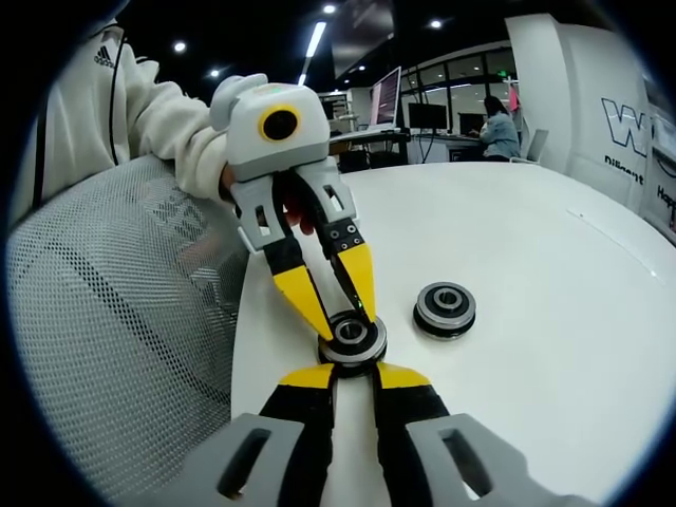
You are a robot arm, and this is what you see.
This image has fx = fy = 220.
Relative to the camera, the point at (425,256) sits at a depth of 21.4 cm.
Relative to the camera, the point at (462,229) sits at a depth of 25.2 cm.
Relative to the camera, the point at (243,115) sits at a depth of 10.5 cm.
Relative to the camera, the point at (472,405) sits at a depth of 8.9 cm.
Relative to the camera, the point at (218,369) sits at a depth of 14.7 cm.
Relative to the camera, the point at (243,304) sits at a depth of 18.7 cm.
